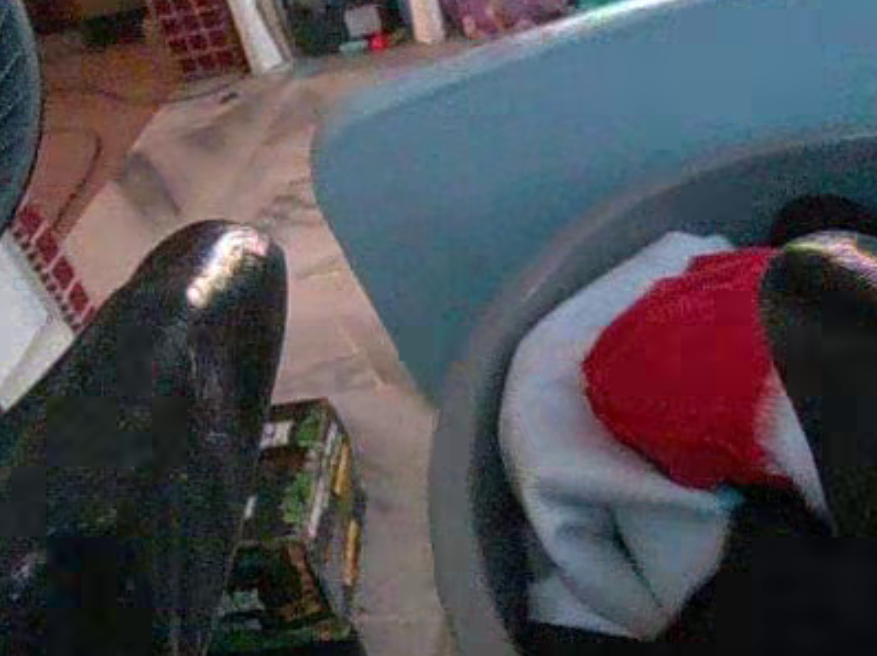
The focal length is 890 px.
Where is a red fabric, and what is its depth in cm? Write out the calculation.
Location: (677, 373)
Edge pixels: (678, 277), (681, 482)
Size in the image = sqrt((681 - 678)^2 + (482 - 277)^2) = 205 px
Physical size: about 6.2 cm
Depth = focal length * physical size / size in the image = 890 * 6.2 / 205 = 26.9 cm
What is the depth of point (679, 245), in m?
0.381
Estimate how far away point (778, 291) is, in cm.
10.3
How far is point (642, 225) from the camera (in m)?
0.396
